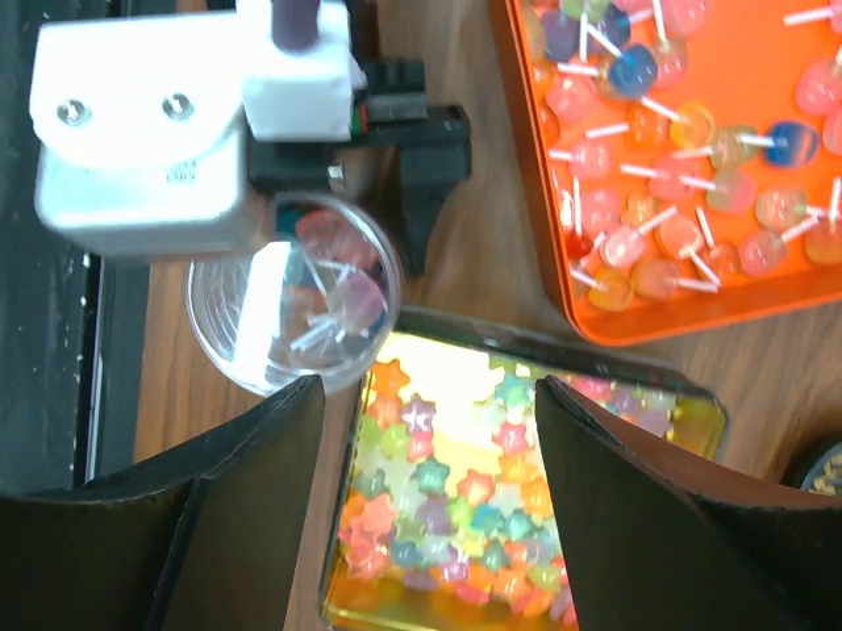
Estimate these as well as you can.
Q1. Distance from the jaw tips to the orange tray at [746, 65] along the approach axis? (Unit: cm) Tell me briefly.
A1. Still 17.2 cm.

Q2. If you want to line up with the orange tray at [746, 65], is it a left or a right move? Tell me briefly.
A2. Right for the orange tray at [746, 65].

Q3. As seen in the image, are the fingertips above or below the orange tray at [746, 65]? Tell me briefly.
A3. The fingertips appear below the orange tray at [746, 65] in the image.

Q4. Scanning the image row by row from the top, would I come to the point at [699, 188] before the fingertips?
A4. Yes.

